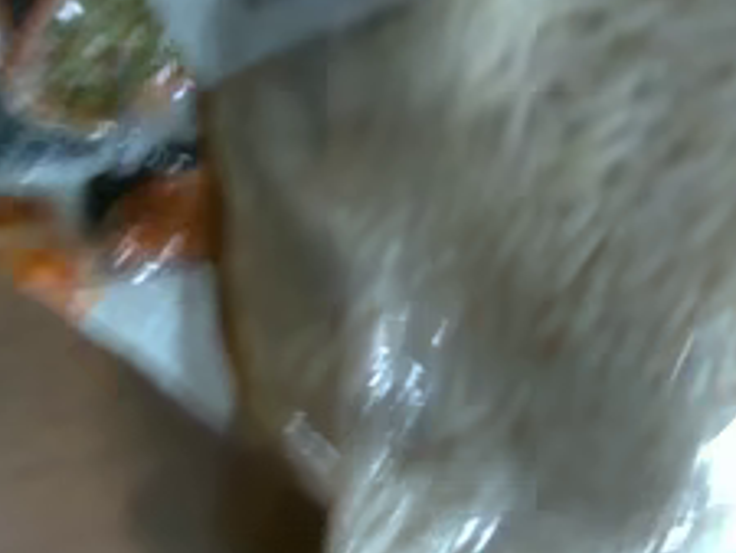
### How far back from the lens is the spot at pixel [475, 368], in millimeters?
101 mm.

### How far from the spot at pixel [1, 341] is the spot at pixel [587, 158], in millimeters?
79 mm.

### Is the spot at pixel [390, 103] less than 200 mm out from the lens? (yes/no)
Yes.

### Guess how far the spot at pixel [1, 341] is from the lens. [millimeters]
134 mm.

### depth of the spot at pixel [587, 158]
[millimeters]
93 mm.

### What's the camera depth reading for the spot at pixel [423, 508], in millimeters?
104 mm.

